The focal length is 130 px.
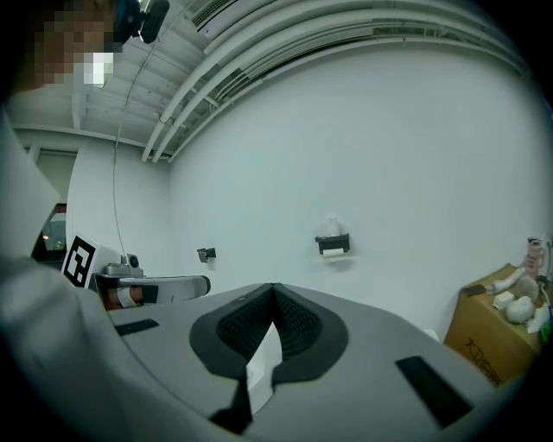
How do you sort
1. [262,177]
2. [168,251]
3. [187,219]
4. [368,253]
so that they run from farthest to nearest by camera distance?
1. [168,251]
2. [187,219]
3. [262,177]
4. [368,253]

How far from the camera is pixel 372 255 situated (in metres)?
0.62

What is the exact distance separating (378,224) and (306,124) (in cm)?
81.2

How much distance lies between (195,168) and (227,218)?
0.94m

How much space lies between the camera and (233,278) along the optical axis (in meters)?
1.11

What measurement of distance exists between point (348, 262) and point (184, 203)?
199.4 centimetres

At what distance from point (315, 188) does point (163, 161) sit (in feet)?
9.05

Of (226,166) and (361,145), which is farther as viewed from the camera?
(226,166)

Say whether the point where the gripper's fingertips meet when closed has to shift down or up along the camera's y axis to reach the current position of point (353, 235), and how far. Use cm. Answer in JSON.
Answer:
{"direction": "down", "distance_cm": 4.8}

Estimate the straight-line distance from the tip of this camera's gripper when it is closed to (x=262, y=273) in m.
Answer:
0.94

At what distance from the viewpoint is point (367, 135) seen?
62.3 cm

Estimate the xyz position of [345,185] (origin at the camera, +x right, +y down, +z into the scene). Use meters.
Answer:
(0.408, -0.190, 0.701)

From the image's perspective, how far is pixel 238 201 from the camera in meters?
1.08

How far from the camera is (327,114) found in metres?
0.74

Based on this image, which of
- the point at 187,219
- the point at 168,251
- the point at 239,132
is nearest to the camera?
the point at 239,132

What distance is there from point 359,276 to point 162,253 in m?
2.51

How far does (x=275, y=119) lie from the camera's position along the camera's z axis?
0.93 m

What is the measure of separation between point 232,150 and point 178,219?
4.500 ft

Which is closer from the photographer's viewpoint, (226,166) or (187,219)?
(226,166)

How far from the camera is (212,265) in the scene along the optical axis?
4.159 feet

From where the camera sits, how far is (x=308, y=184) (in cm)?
80.7

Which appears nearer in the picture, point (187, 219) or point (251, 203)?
point (251, 203)

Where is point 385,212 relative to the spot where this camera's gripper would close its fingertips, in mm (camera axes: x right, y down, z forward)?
(613, -79, 486)

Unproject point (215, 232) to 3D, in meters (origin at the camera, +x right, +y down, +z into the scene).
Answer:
(-0.603, 0.152, 1.238)

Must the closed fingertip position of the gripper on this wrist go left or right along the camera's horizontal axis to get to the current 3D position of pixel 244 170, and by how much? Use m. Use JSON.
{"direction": "left", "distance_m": 0.263}

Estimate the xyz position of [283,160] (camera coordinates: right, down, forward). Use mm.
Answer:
(59, -412, 889)

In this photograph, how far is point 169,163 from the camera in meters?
2.00
